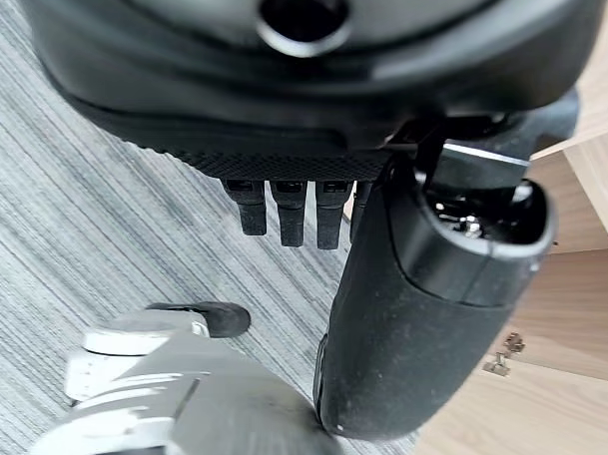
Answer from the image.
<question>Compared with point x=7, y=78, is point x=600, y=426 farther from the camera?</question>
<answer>no</answer>
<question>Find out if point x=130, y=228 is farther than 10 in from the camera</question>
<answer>yes</answer>
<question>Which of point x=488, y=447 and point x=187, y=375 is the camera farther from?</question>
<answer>point x=488, y=447</answer>
